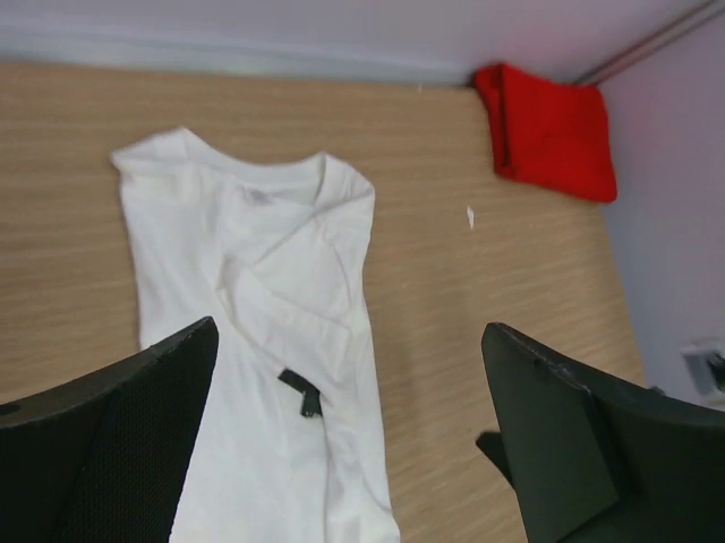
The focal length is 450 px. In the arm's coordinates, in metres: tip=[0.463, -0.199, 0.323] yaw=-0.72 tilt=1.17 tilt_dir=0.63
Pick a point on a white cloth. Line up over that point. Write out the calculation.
White cloth: pixel (257, 248)
Where the gripper would land: (205, 362)
Offset right in the picture ~ 0.042 m
Offset up in the picture ~ 0.116 m
Picture right, in the arm's axes = (cos(yaw), sin(yaw)) = (cos(-0.72), sin(-0.72)) = (0.752, -0.659)
Picture up, in the arm's axes = (-sin(yaw), cos(yaw)) = (0.659, 0.752)
Move = offset right * picture right + offset up * picture up = 0.042 * (0.752, -0.659) + 0.116 * (0.659, 0.752) = (0.108, 0.060) m
Goal = tip + move = (0.463, -0.199) + (0.108, 0.060) = (0.571, -0.139) m
Distance to move = sqrt(0.108**2 + 0.060**2) = 0.124 m
Already lined up (within 0.02 m)? 0.124 >= 0.02, so no
